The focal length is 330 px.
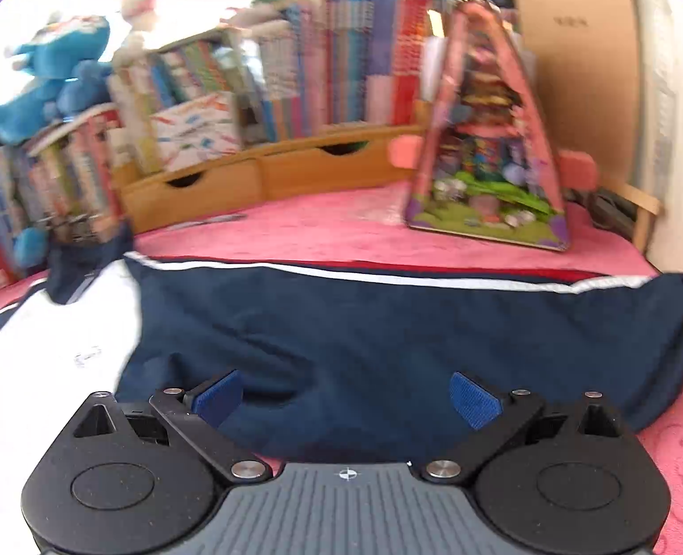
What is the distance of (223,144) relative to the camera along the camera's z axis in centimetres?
44.0

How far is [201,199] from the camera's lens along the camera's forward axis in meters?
0.475

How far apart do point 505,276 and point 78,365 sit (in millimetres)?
362

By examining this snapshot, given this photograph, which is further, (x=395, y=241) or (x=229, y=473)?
(x=395, y=241)

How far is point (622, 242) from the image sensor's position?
264mm

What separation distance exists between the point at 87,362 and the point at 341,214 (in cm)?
32.1

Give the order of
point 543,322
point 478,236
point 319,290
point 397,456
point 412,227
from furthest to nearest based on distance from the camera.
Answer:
point 412,227
point 478,236
point 319,290
point 543,322
point 397,456

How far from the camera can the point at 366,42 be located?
406 millimetres

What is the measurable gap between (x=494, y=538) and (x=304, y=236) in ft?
1.127

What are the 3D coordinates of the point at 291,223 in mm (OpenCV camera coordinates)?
(-60, -67, 402)

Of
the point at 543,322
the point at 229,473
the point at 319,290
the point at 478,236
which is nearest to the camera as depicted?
the point at 229,473

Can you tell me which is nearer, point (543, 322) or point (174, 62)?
point (543, 322)

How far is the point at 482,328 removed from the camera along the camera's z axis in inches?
7.88

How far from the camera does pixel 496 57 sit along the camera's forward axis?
220 mm

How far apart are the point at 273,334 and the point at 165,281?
0.421 feet

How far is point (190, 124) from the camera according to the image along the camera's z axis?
16.42 inches

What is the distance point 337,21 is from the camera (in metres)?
0.383

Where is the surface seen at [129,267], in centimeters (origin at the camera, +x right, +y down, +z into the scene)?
(-22.8, -1.4, 30.6)

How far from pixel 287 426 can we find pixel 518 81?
31.2 centimetres

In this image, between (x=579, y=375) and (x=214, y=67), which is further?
(x=214, y=67)

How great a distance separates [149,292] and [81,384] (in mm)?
100

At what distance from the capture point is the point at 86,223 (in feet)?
1.608

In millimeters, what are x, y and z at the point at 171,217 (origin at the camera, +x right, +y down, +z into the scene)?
(-275, -100, 485)
